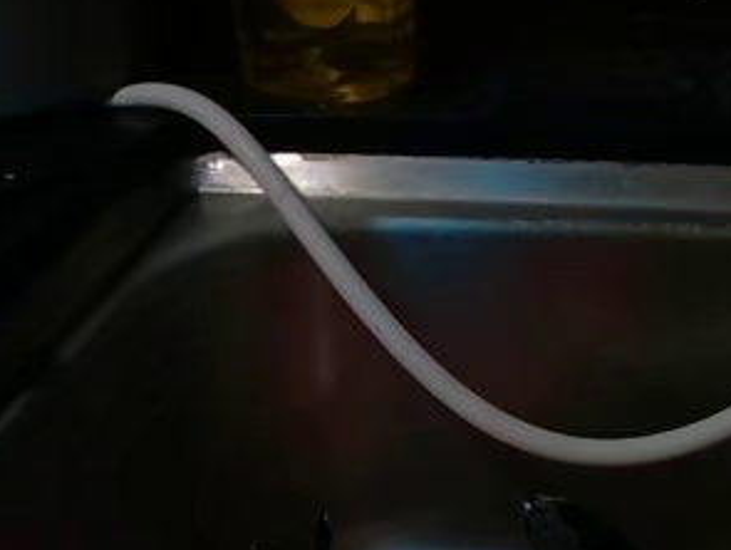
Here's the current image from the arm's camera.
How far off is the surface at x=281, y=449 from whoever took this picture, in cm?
approximately 41.8 cm
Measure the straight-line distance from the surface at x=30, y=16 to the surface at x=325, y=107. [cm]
approximately 12.3 cm
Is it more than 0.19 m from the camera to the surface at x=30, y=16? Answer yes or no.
yes
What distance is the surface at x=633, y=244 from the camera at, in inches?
approximately 15.1 in
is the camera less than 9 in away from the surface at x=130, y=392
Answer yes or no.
no
